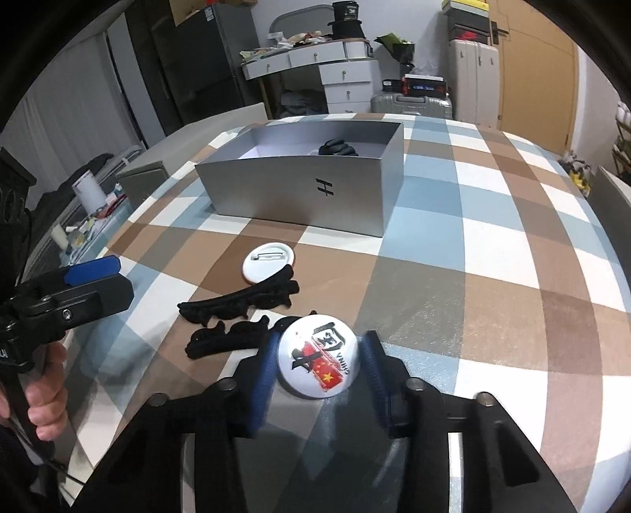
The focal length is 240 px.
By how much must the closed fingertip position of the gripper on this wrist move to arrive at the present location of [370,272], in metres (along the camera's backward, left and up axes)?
(-0.031, -0.031, 0.037)

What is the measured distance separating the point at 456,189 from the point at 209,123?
645 millimetres

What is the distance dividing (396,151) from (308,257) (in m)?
0.110

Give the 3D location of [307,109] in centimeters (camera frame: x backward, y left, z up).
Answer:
(-162.0, 11.7, 131.9)

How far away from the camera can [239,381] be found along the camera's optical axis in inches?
3.15

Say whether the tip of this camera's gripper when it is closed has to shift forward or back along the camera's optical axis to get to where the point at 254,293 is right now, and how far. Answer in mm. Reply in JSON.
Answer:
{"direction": "forward", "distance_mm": 23}

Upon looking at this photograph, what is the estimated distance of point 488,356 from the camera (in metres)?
0.107

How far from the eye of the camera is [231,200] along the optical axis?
0.718 ft

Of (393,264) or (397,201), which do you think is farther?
(397,201)

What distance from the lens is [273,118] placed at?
1765mm

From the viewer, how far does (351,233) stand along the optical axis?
0.618 feet

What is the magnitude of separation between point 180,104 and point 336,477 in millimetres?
2843

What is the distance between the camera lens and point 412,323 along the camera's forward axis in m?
0.131

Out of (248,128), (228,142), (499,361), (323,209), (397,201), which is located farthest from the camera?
(248,128)

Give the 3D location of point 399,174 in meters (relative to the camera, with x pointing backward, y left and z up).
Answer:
(-0.200, -0.070, 0.091)

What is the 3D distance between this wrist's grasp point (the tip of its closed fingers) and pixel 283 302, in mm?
39

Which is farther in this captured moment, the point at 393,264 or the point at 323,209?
the point at 323,209

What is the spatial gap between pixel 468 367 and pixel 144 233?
380 mm

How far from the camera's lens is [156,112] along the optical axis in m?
1.812

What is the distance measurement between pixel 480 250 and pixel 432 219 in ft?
0.158

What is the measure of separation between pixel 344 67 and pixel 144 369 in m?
1.759

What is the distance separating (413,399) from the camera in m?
0.070

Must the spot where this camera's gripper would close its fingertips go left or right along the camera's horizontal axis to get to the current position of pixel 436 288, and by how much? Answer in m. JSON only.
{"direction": "right", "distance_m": 0.071}

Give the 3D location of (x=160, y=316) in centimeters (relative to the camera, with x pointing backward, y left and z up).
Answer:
(-16.7, 13.4, -3.5)

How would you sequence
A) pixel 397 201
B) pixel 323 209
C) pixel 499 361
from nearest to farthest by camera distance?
pixel 499 361
pixel 323 209
pixel 397 201

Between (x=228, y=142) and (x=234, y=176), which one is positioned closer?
(x=234, y=176)

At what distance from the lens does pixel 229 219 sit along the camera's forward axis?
0.236m
